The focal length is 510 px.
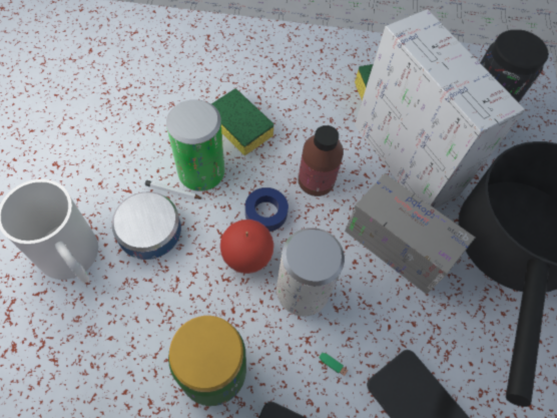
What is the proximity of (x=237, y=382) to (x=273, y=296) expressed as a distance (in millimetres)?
143

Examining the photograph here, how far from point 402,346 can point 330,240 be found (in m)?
0.179

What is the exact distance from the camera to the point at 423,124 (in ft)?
2.003

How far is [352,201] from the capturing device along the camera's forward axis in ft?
2.302

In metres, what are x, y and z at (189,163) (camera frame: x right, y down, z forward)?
(-0.111, -0.057, 0.630)

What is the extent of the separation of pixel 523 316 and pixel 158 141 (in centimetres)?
51.5

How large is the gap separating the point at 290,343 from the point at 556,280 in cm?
32.2

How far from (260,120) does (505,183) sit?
35.6 cm

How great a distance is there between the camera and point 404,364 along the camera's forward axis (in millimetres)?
596

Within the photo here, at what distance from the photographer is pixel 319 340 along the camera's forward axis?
611mm

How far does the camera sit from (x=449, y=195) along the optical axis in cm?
68.4

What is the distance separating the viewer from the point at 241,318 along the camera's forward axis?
0.618m

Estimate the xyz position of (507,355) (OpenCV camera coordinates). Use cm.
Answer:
(27.4, 17.5, 61.6)

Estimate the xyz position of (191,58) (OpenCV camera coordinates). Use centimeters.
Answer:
(-13.9, -24.1, 80.7)

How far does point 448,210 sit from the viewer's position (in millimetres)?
704

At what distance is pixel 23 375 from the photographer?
0.573 metres

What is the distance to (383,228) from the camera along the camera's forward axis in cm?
60.5
